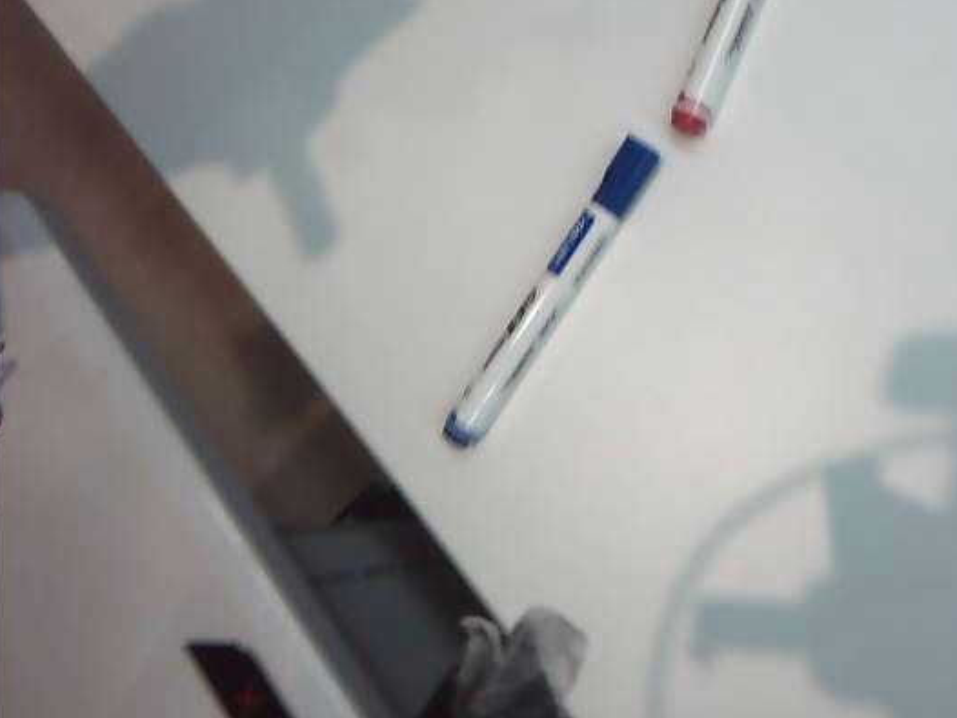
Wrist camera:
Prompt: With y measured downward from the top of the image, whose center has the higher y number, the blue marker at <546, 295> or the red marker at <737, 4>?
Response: the blue marker

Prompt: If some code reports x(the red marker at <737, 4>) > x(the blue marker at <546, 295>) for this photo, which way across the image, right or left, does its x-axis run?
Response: right

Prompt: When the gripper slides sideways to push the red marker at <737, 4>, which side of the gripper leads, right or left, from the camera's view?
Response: right

